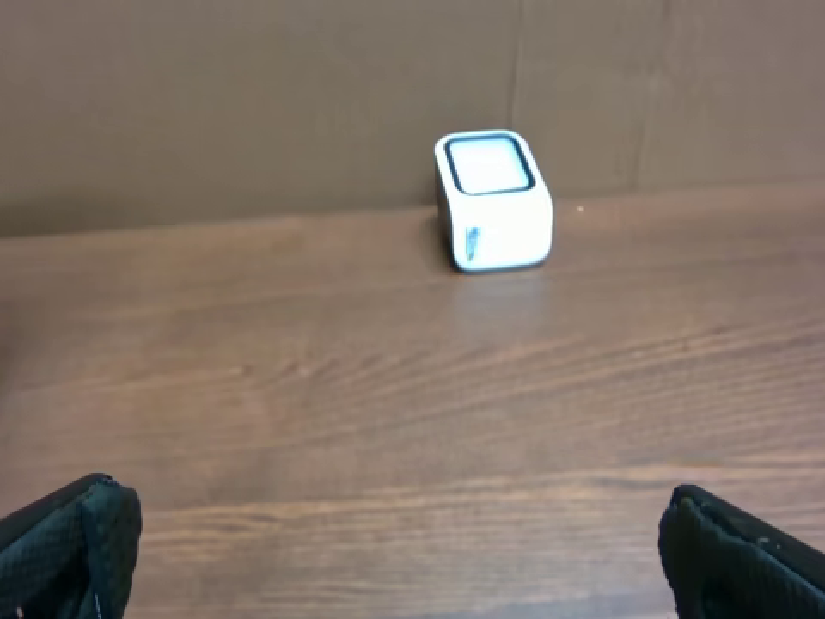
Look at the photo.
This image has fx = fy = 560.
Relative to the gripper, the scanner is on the right.
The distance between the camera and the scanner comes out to 48 cm.
